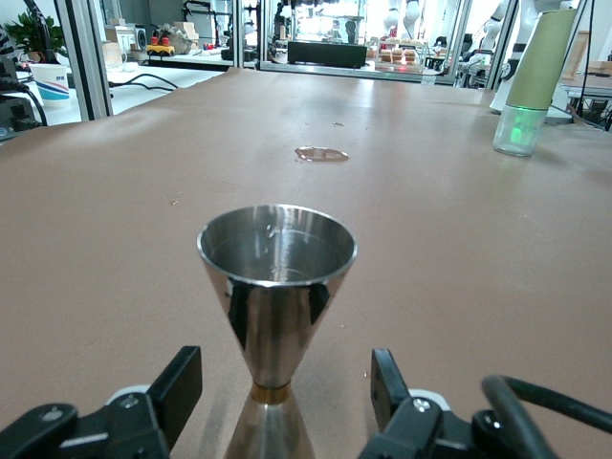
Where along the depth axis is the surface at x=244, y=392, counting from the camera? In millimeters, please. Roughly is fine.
198
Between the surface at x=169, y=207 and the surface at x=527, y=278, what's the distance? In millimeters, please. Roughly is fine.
351
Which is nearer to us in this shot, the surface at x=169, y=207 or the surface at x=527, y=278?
surface at x=527, y=278
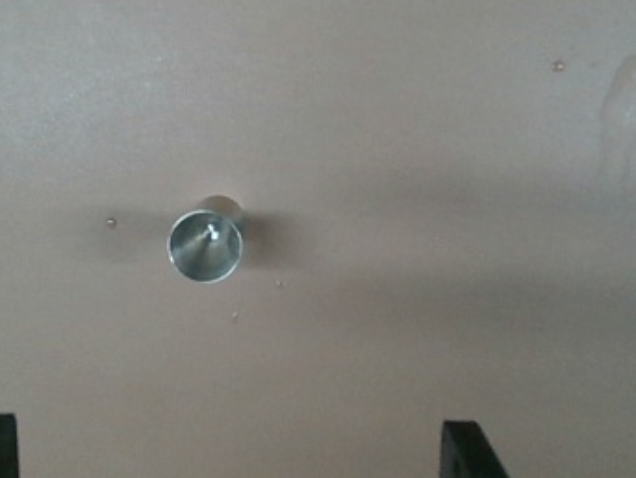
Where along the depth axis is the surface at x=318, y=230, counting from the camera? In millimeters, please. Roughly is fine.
584
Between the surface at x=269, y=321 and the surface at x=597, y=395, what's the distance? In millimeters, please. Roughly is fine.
280
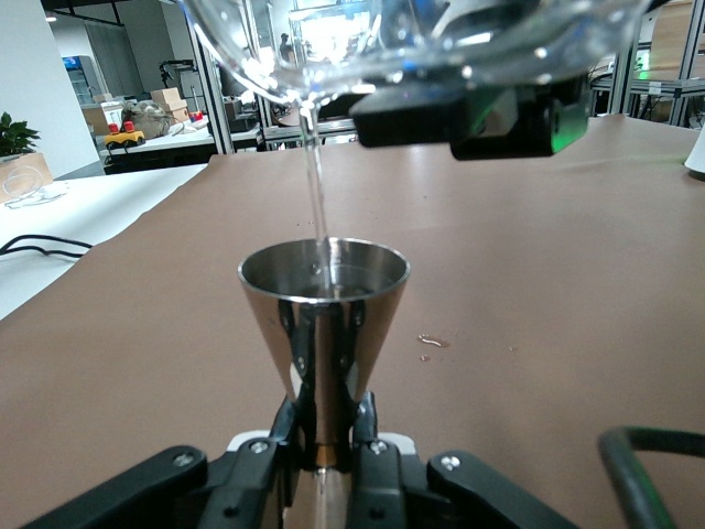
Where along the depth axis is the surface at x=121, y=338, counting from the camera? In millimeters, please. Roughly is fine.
417
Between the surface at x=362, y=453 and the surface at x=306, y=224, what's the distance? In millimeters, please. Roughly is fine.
569
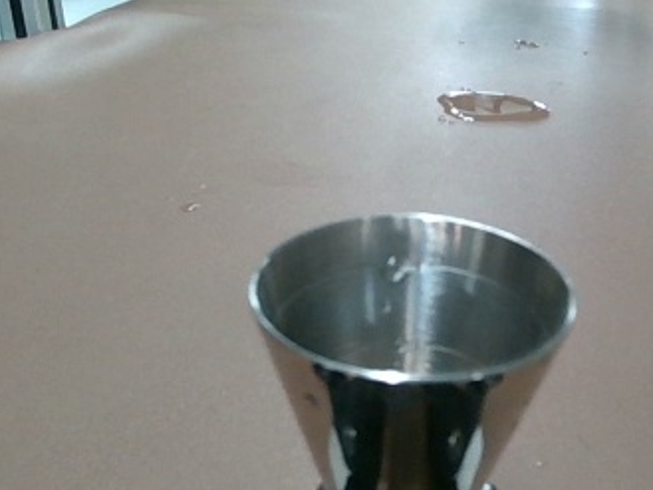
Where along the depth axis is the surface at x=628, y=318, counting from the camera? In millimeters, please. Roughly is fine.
316
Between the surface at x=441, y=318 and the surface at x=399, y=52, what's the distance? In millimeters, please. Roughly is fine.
655
